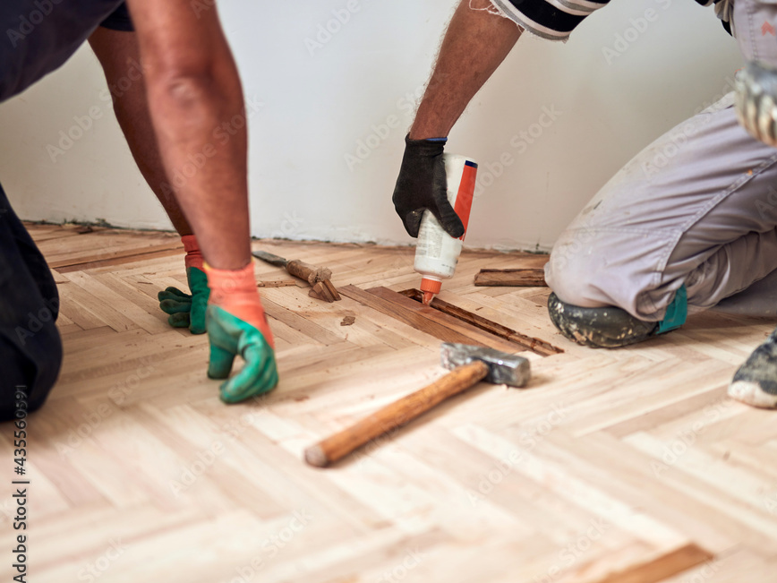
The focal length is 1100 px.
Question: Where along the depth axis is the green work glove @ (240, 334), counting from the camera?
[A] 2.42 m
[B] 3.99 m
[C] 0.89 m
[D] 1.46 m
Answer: D

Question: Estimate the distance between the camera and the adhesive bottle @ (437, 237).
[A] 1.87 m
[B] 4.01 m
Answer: A

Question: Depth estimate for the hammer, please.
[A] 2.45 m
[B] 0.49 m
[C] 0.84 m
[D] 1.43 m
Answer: D

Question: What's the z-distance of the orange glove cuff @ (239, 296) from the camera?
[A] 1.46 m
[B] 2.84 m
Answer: A

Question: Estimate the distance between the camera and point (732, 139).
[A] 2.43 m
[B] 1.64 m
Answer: B

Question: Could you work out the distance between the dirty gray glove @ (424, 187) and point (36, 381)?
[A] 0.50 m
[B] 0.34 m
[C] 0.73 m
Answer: C

